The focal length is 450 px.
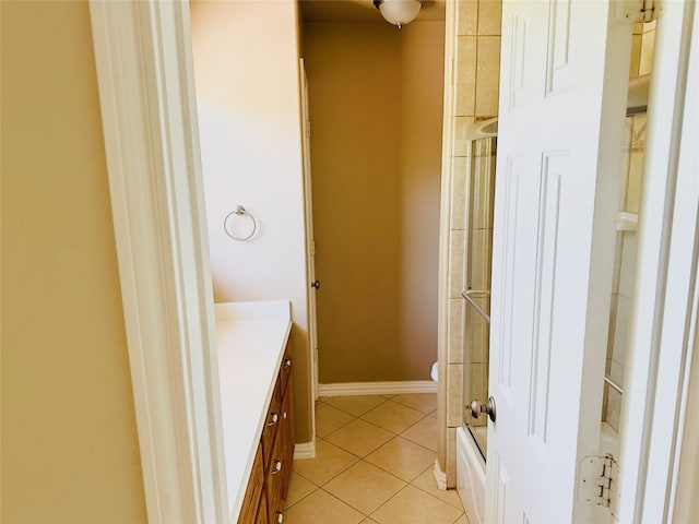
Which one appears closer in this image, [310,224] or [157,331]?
[157,331]

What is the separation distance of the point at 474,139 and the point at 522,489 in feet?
4.76

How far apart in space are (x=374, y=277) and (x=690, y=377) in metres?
2.66

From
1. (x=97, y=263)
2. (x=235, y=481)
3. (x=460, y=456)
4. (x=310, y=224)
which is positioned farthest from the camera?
(x=310, y=224)

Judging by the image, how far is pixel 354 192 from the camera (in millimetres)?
3127

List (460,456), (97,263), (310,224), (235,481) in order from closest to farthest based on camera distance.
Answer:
(97,263) < (235,481) < (460,456) < (310,224)

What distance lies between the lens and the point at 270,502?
1.68 meters

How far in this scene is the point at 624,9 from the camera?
0.63m

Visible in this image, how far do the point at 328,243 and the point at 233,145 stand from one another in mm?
1059

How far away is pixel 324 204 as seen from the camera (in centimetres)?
313

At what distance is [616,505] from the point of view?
2.42 ft

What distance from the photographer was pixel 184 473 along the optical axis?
0.61m

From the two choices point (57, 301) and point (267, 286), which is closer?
point (57, 301)

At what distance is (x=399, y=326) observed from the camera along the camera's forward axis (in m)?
3.32

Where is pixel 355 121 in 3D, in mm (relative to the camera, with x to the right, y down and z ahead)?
(41, -954, 3055)

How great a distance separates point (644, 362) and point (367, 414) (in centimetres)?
268

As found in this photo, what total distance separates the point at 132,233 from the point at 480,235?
1799 mm

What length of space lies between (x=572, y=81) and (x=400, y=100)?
7.92 feet

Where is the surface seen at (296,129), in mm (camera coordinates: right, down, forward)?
(-276, -691, 2342)

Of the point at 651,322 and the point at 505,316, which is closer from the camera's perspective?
the point at 651,322

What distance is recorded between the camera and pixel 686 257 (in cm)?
58

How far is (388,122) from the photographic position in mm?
3062

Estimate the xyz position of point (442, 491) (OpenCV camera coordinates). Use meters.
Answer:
(0.49, 1.21, 2.36)
